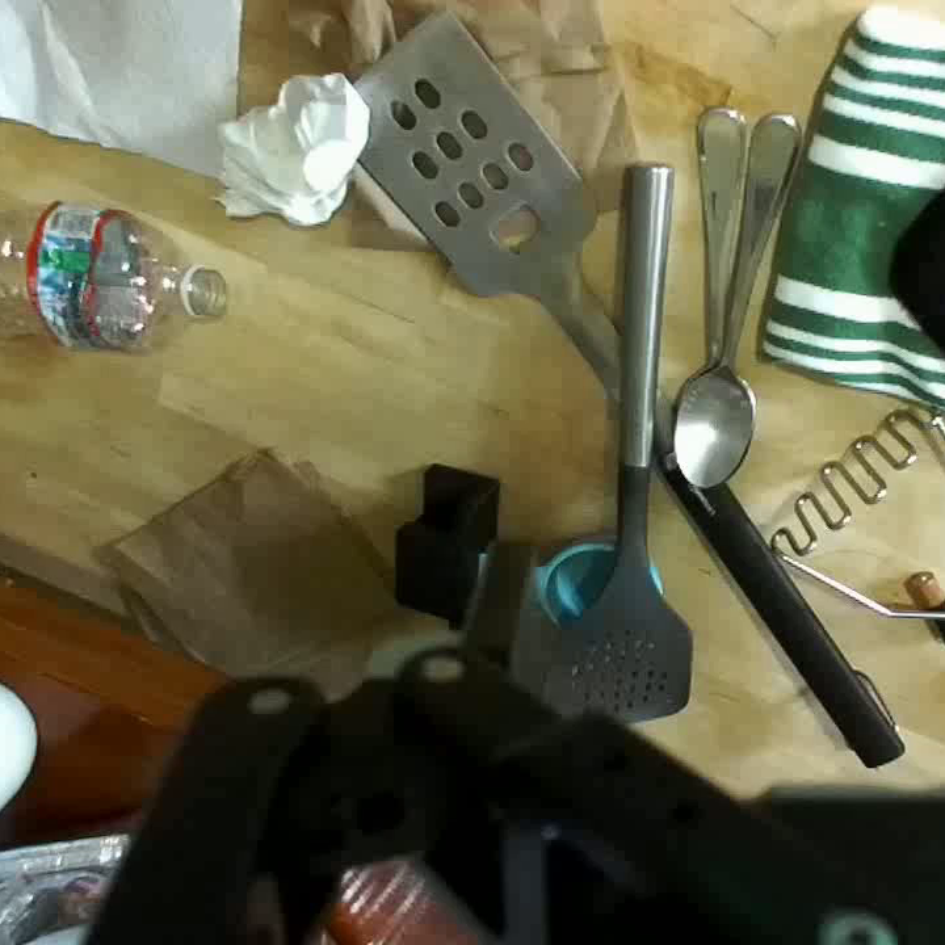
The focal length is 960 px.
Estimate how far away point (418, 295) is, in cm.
53.6
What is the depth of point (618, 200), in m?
0.490
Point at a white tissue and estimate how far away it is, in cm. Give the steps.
Position in the image: (297, 139)
Edge pixels: (292, 223), (295, 76)
Span in pixels = √((295 − 292)² + (223 − 76)²) = 147 px
Actual span ≈ 7.1 cm
Depth = focal length × actual span / span in pixels = 960 × 7.1 / 147 = 46.4 cm
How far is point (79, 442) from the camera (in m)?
0.626
